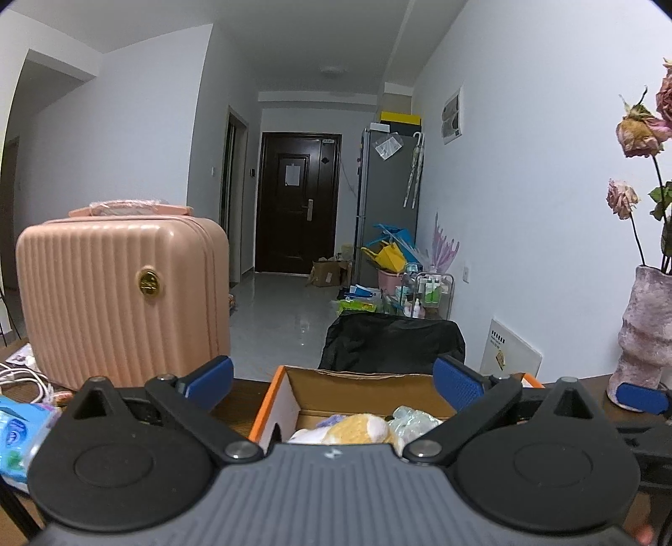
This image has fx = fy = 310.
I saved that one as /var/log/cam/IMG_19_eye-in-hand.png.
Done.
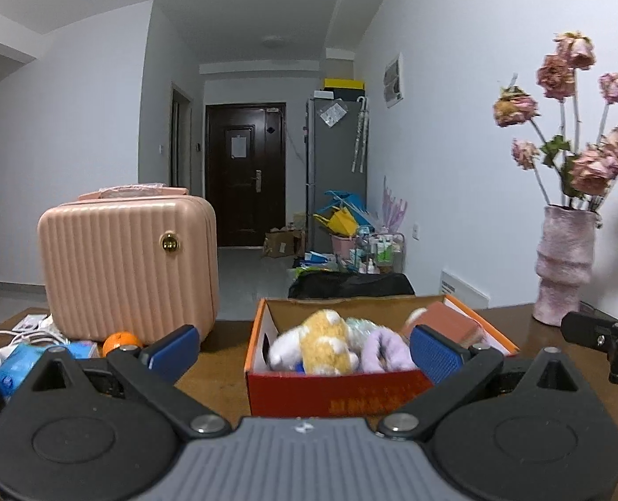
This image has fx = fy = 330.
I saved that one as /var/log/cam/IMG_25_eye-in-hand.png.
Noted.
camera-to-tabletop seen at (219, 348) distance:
51.2 centimetres
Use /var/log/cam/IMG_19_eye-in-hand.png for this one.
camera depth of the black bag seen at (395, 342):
111.7 centimetres
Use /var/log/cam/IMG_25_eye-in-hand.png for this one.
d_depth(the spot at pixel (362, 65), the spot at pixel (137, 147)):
60.5 centimetres
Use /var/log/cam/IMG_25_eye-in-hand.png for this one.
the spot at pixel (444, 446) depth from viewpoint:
5.0 centimetres
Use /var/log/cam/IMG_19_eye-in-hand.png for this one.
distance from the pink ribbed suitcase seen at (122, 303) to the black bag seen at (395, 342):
97.2 centimetres
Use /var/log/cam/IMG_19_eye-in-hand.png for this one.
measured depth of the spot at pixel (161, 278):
27.5 centimetres
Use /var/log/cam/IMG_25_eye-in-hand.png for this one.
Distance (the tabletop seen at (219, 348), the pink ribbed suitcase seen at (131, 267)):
19.3 centimetres
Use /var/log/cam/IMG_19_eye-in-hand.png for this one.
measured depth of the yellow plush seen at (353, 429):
21.9 centimetres
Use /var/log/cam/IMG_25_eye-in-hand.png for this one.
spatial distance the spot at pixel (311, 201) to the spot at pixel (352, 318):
266.2 centimetres
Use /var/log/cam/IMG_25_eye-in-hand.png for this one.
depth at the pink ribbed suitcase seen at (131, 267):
44.6 centimetres
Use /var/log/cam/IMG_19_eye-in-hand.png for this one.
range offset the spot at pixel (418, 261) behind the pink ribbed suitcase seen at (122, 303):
191.2 centimetres
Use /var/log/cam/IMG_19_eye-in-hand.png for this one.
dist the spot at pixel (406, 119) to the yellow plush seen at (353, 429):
315.4 centimetres
